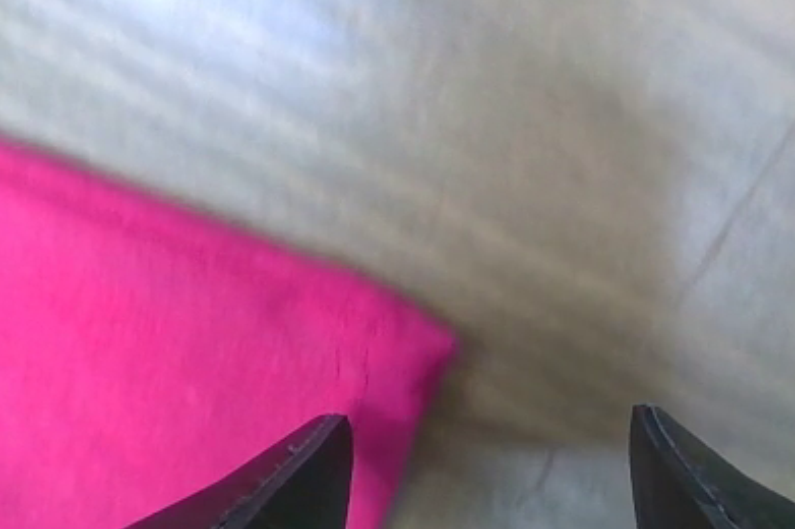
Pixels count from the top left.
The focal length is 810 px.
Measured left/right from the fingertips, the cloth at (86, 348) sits 3.2 inches left.
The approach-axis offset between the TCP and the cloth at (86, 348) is 0.7 inches.
